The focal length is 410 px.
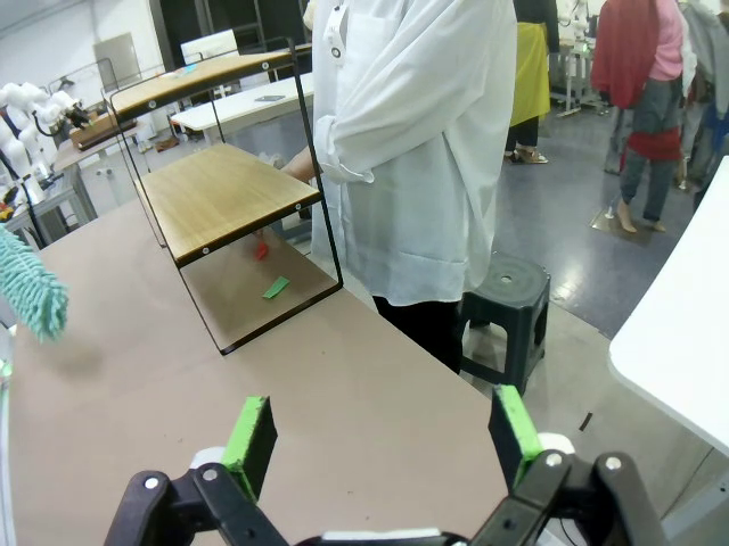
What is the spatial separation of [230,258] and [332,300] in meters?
0.248

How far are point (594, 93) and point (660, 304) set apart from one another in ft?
14.366

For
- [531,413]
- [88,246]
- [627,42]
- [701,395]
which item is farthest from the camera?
[627,42]

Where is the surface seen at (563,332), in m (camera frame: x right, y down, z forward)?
(0.810, 0.202, 1.542)

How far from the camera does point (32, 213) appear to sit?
1643mm

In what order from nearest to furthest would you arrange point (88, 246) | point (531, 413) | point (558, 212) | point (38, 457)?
1. point (38, 457)
2. point (88, 246)
3. point (531, 413)
4. point (558, 212)

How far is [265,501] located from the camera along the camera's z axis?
36.6cm

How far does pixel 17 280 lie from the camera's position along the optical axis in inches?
17.96

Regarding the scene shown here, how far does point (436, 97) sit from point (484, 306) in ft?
2.791

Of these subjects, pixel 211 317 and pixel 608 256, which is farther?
pixel 608 256

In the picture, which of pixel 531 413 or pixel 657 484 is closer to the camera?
pixel 657 484

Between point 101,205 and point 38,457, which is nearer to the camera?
point 38,457

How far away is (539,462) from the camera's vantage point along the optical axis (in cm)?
9.1

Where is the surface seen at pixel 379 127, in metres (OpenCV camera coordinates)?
(0.018, -0.195, 0.489)

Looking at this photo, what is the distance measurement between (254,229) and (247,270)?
0.222 m

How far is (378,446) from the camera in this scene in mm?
405

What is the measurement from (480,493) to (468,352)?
119.0 cm

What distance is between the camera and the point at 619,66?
1567mm

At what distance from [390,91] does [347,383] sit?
35.5 centimetres

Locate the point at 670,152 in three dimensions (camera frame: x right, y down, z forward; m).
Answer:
(1.657, -0.712, 1.713)

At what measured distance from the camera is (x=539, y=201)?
2.441 meters

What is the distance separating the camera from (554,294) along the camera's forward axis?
1.780 m

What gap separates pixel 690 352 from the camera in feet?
1.364
